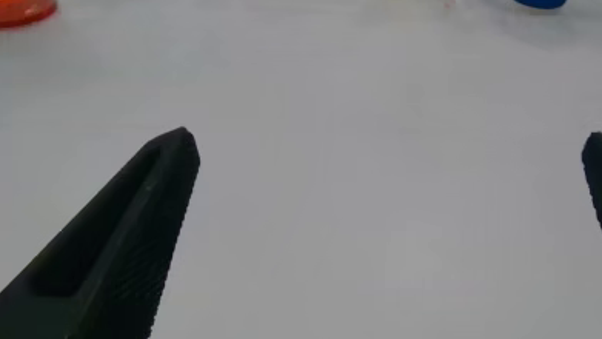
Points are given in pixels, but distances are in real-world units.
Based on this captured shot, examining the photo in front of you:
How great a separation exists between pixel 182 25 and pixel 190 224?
0.785ft

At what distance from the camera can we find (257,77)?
1.313 feet

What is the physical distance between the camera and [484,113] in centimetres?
36.4

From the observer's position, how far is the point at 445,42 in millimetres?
440

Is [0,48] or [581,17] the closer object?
[0,48]

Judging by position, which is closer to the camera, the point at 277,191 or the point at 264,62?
the point at 277,191

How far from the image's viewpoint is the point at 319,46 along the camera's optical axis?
434 millimetres

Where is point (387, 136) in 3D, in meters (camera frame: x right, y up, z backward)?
(0.061, 0.023, -0.346)

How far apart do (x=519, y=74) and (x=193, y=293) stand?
31.2 centimetres

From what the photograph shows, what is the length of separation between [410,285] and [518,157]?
0.13 meters

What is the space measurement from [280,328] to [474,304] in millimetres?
99

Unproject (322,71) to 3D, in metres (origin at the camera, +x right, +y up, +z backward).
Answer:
(0.019, 0.079, -0.407)

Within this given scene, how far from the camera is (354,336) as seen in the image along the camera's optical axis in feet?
0.78

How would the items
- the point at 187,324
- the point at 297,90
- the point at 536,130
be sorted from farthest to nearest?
the point at 297,90 > the point at 536,130 > the point at 187,324

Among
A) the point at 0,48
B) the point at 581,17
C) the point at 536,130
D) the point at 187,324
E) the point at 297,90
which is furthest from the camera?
the point at 581,17

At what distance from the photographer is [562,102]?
374 mm

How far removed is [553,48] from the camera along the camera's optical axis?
433 mm

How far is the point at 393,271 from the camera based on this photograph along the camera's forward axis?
265 mm

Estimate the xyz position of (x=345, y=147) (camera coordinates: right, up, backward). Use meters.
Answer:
(0.031, 0.015, -0.338)

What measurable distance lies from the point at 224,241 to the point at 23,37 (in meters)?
0.29

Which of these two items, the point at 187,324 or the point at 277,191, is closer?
the point at 187,324

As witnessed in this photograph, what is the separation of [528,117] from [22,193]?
0.34 m

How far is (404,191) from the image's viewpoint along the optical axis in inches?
12.12
